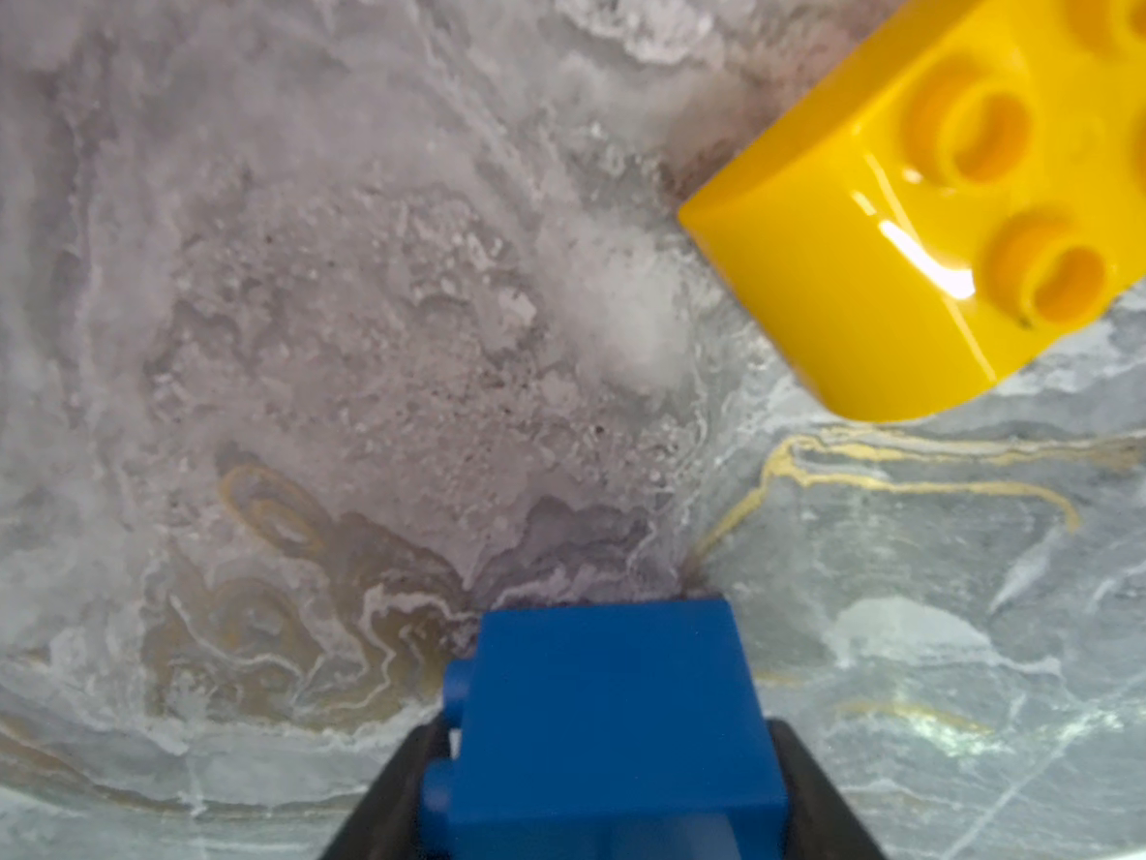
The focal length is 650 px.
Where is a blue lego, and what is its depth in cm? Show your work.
Location: (606, 807)
Edge pixels: (421, 801), (782, 781)
Span in pixels = √((782 − 421)² + (801 − 781)²) = 362 px
Real span ≈ 4.2 cm
Distance from the camera = focal length × real span ÷ span in pixels = 650 × 4.2 ÷ 362 = 7.5 cm
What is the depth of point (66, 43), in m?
0.070
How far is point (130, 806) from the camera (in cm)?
11.4
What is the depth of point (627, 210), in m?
0.079
